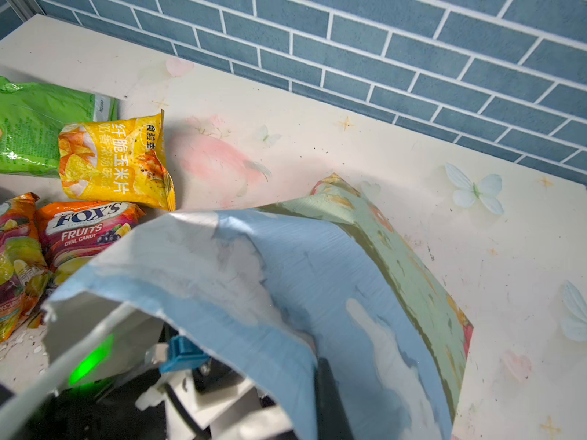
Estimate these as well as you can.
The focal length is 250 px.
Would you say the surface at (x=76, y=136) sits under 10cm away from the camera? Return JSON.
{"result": false}
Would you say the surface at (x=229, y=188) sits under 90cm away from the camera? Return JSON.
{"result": true}
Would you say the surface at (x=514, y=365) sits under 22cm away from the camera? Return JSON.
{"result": false}
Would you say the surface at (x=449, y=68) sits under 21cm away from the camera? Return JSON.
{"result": false}
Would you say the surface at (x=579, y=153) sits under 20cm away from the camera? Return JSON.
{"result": false}
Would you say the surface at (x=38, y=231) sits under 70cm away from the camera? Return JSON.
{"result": true}
